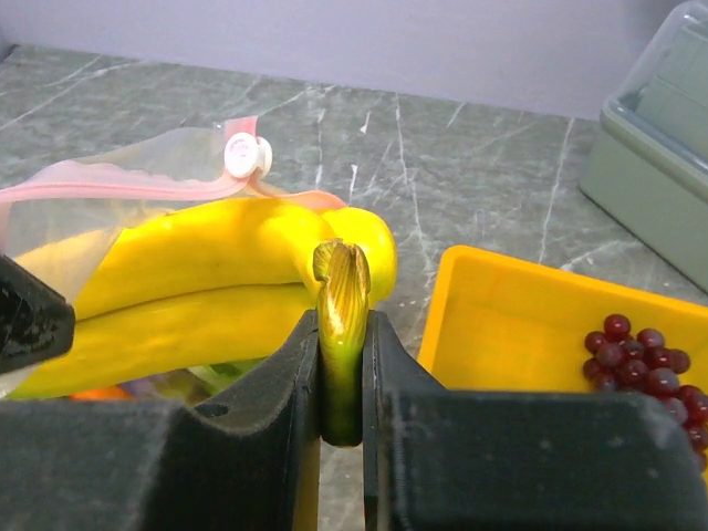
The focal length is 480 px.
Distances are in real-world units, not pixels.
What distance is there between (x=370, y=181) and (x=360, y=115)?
0.404 ft

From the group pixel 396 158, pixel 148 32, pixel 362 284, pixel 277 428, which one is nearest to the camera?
pixel 277 428

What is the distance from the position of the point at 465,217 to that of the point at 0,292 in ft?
1.50

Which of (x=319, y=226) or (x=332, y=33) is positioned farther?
(x=332, y=33)

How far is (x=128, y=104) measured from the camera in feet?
2.00

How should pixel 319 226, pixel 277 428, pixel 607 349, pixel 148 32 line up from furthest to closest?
pixel 148 32 > pixel 607 349 > pixel 319 226 > pixel 277 428

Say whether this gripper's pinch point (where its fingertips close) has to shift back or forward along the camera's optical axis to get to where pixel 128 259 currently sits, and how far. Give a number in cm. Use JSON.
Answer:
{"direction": "forward", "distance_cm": 4.0}

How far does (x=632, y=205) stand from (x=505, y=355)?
0.23 metres

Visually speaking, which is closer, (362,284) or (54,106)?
(362,284)

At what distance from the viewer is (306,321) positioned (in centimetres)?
13.1

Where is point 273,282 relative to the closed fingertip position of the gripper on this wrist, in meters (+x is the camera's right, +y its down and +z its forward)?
(-0.031, -0.011, 0.043)

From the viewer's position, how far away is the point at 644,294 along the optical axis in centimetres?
38.5

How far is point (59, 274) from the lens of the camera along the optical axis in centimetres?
12.7

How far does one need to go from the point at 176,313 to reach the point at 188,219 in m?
0.04

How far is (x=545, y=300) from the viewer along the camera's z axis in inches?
16.16

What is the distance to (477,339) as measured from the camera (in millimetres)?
421

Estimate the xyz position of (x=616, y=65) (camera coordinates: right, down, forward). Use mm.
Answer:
(324, -246, 575)

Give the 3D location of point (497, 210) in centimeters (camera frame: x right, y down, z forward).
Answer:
(15.8, -6.0, 52.4)

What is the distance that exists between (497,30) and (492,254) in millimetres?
325

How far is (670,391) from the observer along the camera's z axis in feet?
1.09

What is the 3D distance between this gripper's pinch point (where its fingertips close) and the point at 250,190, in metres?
0.06

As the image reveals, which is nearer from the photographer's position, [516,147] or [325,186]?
[325,186]

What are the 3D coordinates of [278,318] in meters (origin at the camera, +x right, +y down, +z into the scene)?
(-0.031, 0.021, 0.195)

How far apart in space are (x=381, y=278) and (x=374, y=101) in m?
0.51

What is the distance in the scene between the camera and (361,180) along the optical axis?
54.2 centimetres

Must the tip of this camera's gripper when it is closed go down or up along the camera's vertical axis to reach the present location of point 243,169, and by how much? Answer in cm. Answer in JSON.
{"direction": "up", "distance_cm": 5.1}

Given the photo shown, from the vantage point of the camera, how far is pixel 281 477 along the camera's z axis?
65 millimetres
